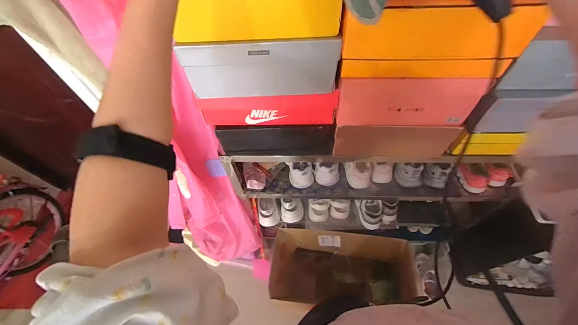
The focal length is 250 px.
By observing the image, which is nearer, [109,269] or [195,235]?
[109,269]

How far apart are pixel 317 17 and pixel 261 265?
1215 mm

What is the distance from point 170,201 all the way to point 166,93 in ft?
2.964

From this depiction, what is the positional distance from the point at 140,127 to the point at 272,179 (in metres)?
0.700

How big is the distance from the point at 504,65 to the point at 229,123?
0.581 meters

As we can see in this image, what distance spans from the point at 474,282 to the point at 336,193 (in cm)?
93.1

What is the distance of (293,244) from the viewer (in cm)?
118.5

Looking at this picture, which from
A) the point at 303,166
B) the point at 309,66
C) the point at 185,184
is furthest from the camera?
the point at 303,166

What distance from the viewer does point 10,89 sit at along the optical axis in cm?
112.1

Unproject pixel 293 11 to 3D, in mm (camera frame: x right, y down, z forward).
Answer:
(7, -254, 425)

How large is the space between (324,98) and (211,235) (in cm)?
82.5

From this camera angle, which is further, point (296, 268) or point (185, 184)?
point (296, 268)

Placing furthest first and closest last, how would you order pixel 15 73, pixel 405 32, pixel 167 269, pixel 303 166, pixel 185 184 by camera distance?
pixel 15 73, pixel 303 166, pixel 185 184, pixel 405 32, pixel 167 269

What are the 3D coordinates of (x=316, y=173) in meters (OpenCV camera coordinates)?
(0.095, 0.039, 0.879)

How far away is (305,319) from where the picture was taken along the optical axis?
23.63 inches

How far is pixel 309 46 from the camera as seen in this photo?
457 millimetres

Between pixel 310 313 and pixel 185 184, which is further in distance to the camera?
pixel 185 184

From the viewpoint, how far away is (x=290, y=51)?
0.462 metres

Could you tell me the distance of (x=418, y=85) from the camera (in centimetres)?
50.3

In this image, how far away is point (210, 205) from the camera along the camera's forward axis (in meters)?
0.838

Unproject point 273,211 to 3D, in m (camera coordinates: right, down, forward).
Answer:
(-0.064, 0.200, 1.019)

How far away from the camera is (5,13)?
56.0 cm

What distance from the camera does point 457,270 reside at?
127.3 centimetres
